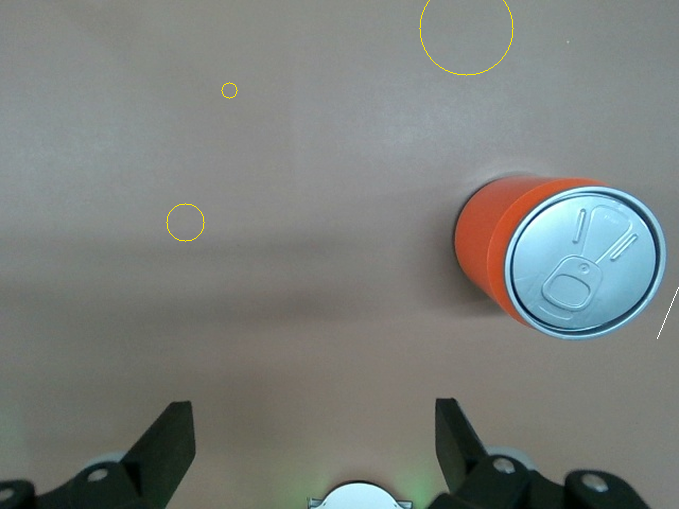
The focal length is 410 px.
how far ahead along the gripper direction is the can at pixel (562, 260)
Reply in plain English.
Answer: 266 mm ahead.
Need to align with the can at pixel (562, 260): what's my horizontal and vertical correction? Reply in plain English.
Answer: The move is 244 mm to the right and 25 mm up.
